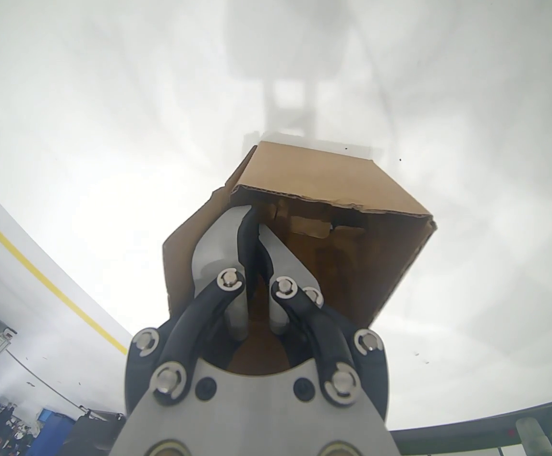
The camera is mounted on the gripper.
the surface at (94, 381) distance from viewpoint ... 2.106 m.
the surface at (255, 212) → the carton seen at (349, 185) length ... 0.049 m.
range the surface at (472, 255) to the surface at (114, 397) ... 3.356 m.
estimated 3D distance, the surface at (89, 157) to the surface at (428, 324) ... 0.357 m.
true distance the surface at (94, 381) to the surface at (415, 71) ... 3.229 m.
